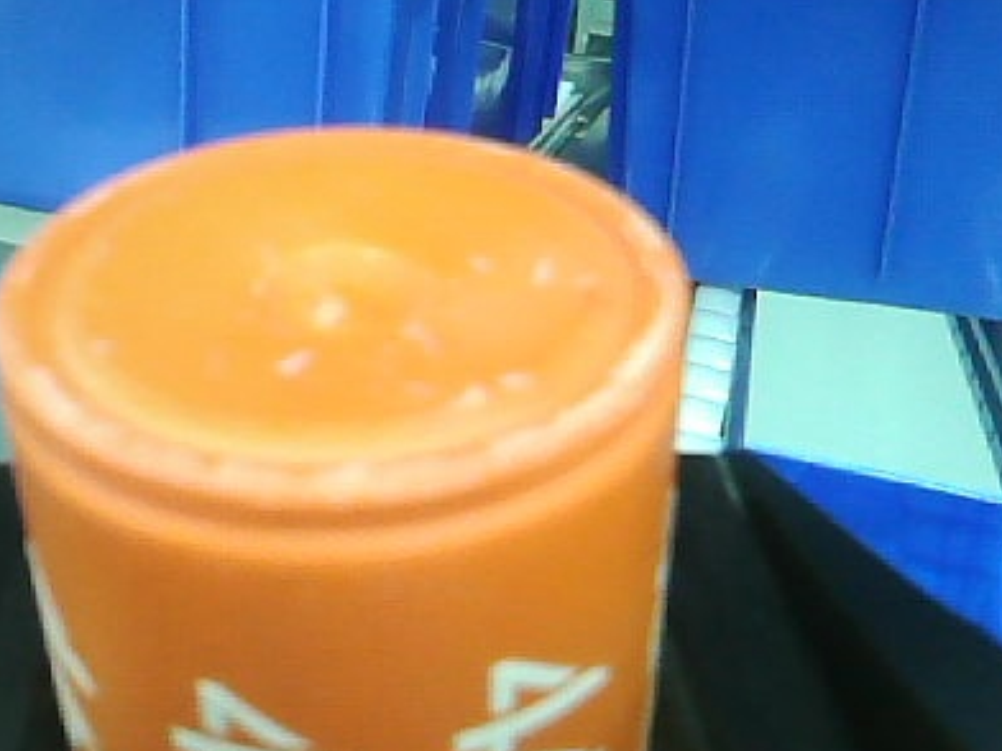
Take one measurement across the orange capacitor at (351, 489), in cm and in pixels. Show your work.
Actual span ≈ 4.1 cm
Edges: (19, 489), (673, 489)
Apparent span = 673 - 19 = 654 px
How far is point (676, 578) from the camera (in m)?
0.09
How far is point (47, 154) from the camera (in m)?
0.61
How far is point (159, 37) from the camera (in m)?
0.57
